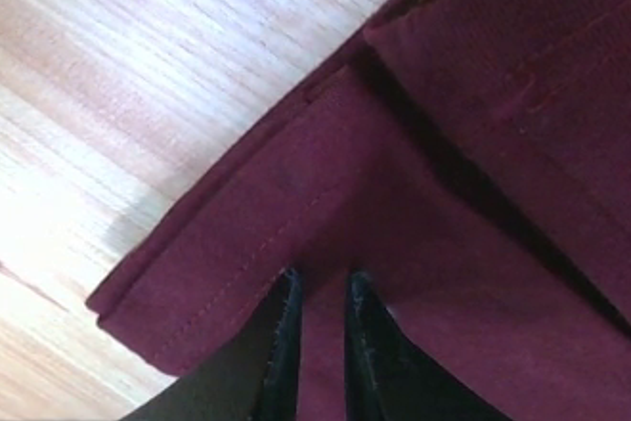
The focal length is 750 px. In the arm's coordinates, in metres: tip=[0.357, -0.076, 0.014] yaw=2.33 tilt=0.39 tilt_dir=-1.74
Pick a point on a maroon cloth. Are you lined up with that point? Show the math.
Maroon cloth: at (616, 152)
Spot straight below the gripper: (326, 286)
Error right in the image ≈ 0.048 m
Error up in the image ≈ 0.039 m
Image right, in the arm's axes = (cos(yaw), sin(yaw)) = (cos(2.33), sin(2.33)) = (-0.688, 0.725)
Image up, in the arm's axes = (-sin(yaw), cos(yaw)) = (-0.725, -0.688)
Move = error right × image right + error up × image up = 0.048 × (-0.688, 0.725) + 0.039 × (-0.725, -0.688) = (-0.061, 0.008) m
New position = tip + move = (0.357, -0.076) + (-0.061, 0.008) = (0.296, -0.068) m
Length of the move = √((-0.061)² + 0.008²) = 0.062 m
Lined up (within 0.02 m)? 0.062 ≥ 0.02, so no
